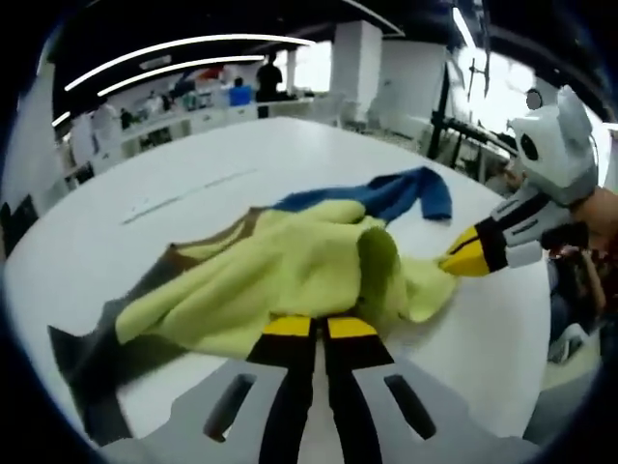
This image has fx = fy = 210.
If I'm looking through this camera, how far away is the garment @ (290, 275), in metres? About 0.116 metres.
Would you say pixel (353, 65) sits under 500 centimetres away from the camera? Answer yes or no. Yes.
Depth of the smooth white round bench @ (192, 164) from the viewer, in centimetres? About 42.3 centimetres.
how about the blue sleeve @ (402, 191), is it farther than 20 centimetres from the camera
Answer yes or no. Yes.
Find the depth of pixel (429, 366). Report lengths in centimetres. About 11.7 centimetres.
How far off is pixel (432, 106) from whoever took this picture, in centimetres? About 322.6 centimetres.
